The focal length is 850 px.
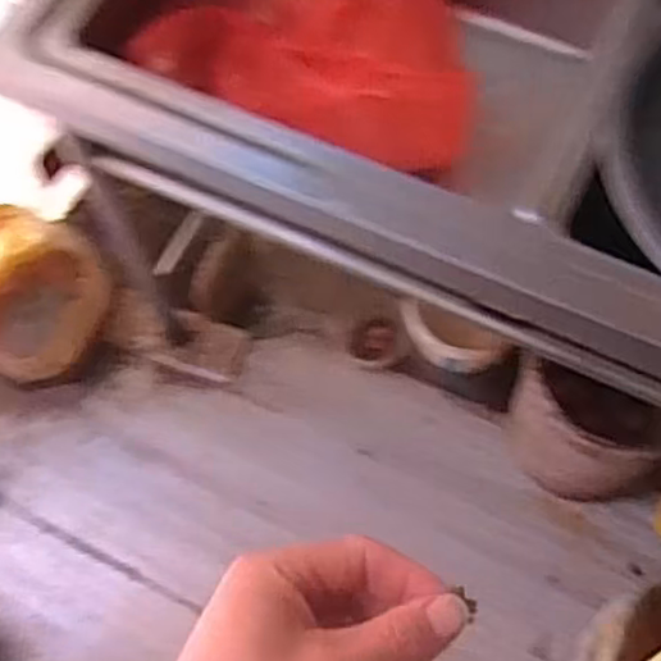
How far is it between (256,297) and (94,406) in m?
0.365

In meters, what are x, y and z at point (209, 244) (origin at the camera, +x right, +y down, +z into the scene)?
(-0.229, -0.163, 1.625)

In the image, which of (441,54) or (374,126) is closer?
(374,126)

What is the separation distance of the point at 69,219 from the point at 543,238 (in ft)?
3.748

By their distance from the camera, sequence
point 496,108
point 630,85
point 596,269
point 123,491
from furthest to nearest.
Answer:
point 123,491 > point 496,108 > point 630,85 > point 596,269

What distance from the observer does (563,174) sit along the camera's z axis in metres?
0.831

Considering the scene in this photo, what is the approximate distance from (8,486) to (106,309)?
354 mm

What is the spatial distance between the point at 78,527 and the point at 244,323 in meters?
0.476

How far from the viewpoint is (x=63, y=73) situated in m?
0.929

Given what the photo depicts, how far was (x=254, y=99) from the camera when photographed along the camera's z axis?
0.956m

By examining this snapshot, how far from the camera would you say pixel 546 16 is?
1.066 meters

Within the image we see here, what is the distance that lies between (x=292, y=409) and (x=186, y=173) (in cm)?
69.6

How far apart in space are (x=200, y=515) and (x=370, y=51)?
0.826 m

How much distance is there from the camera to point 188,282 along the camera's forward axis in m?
1.645

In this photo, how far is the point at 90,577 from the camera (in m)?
1.428

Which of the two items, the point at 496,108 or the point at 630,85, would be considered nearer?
the point at 630,85

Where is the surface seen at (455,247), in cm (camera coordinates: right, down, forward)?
(12.1, -8.0, 82.1)

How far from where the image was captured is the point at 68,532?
146.2 centimetres

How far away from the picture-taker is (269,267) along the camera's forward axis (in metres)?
1.630

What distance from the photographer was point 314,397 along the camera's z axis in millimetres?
1547

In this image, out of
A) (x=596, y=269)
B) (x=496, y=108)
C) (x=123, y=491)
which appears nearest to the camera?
(x=596, y=269)

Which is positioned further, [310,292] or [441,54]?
[310,292]

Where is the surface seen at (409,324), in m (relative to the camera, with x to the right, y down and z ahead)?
(0.139, -0.010, 1.496)
